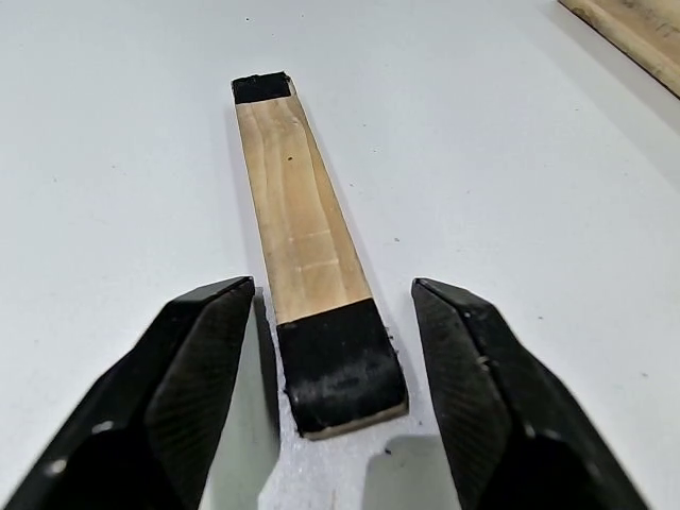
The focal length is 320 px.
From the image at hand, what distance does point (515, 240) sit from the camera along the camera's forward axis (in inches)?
4.64

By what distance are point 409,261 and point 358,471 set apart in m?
0.07

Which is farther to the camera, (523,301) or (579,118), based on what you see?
(579,118)

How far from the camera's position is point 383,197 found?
0.422ft

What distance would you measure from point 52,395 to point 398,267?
0.377 ft

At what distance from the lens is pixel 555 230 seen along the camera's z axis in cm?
12.0

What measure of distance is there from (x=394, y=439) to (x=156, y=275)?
95mm

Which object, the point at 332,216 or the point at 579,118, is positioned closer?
the point at 332,216

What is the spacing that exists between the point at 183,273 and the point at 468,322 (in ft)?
0.32

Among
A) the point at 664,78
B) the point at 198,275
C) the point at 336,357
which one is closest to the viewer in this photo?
the point at 336,357

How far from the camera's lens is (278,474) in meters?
0.08

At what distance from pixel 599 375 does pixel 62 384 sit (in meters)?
0.16

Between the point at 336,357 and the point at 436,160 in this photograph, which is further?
the point at 436,160

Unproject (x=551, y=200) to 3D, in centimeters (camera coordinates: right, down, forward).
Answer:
(8.3, -2.8, 12.7)

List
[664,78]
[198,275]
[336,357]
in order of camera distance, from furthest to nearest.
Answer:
[664,78]
[198,275]
[336,357]

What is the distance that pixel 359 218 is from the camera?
12.5cm

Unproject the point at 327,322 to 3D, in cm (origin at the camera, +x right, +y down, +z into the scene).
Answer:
(-0.3, 1.4, 8.9)

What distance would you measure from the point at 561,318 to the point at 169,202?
14.7cm

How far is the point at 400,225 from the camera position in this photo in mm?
122

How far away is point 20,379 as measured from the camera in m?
0.10

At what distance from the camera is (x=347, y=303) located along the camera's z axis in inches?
3.61

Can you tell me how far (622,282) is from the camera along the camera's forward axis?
4.31 inches

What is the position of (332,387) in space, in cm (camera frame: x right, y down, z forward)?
(-0.2, 2.9, 8.0)
